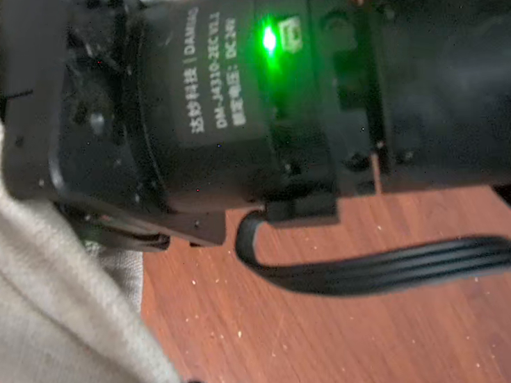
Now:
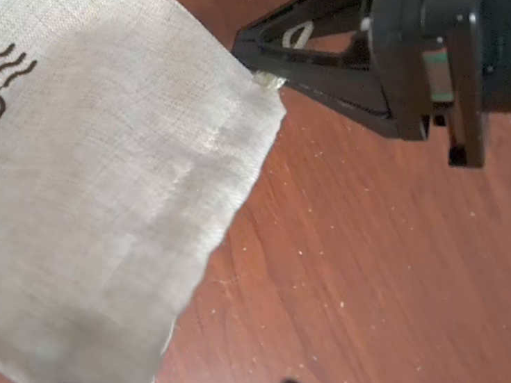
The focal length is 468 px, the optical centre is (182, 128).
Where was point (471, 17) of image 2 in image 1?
moved
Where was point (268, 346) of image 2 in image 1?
out of view
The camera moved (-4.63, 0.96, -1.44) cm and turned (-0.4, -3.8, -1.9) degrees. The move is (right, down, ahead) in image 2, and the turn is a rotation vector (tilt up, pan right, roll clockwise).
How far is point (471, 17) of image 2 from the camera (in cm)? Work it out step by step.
In image 1: it moved, so can't triangulate
Depth by eye: about 12.9 cm
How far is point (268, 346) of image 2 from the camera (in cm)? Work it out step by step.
In image 1: out of view, so can't triangulate
Depth by eye: about 24.1 cm
